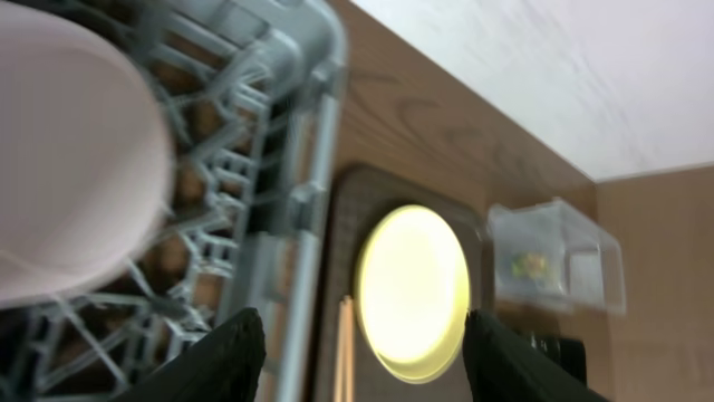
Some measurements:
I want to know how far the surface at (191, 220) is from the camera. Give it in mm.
Roughly 259 millimetres.
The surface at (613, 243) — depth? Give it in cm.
Roughly 67.6 centimetres.
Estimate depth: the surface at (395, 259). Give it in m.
Roughly 0.410 metres.
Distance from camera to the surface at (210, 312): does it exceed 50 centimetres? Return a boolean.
False
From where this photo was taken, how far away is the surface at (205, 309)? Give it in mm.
Roughly 258 millimetres.
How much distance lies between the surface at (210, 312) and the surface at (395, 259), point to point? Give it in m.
Roughly 0.211 metres.
